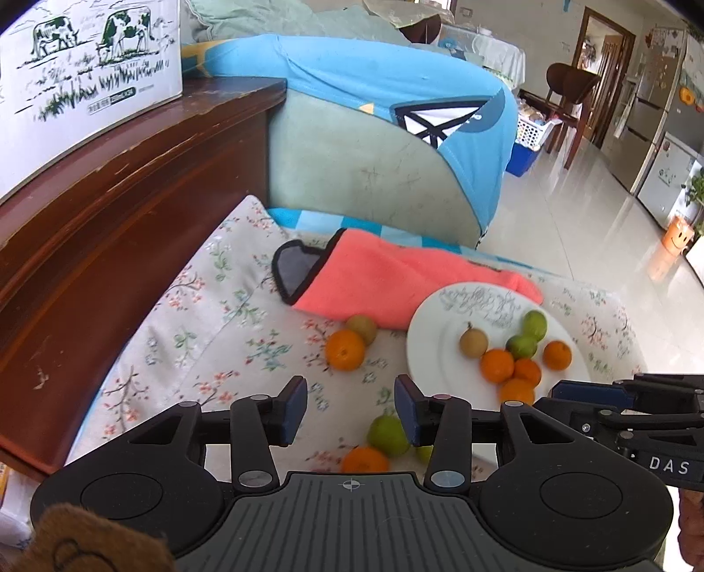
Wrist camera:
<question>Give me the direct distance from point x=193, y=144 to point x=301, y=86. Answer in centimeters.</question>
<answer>19.4 cm</answer>
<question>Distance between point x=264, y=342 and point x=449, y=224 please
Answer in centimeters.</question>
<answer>29.1 cm</answer>
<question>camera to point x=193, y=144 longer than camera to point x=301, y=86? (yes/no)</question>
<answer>No</answer>
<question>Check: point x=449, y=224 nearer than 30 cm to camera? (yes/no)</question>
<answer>No</answer>
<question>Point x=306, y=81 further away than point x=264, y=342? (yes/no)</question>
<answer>Yes</answer>
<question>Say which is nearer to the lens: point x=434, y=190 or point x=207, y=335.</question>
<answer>Point x=207, y=335</answer>
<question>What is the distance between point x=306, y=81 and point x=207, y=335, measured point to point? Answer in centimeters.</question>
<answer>32.0 cm</answer>
